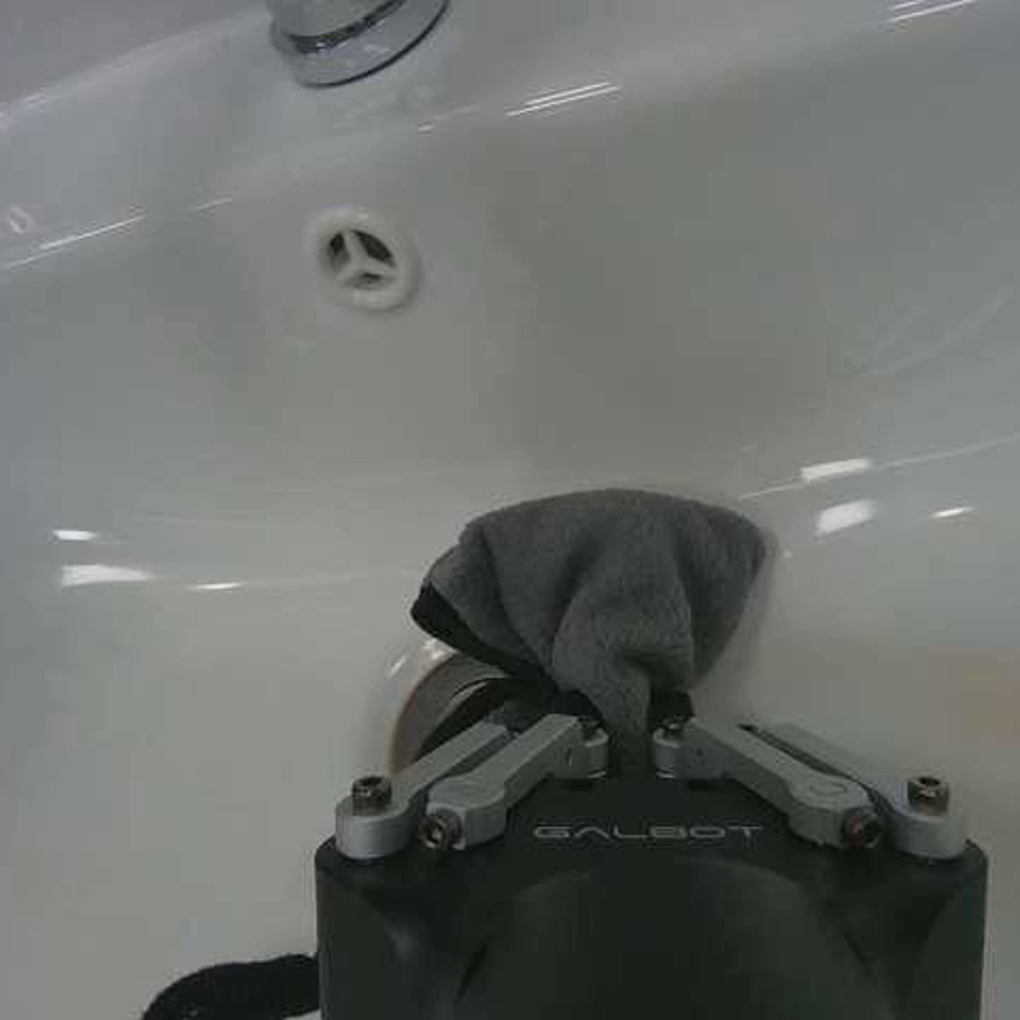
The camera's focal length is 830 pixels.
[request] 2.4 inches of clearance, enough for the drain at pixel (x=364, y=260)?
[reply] yes
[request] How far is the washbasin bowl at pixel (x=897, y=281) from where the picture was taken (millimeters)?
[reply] Around 190 millimeters.
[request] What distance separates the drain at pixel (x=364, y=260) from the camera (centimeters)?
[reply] It's roughly 21.6 centimeters from the lens.
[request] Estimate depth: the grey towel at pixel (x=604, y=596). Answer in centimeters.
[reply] It's about 18.3 centimeters away.
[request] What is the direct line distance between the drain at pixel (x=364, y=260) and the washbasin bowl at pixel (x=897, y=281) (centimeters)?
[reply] Around 13.3 centimeters, point to point.
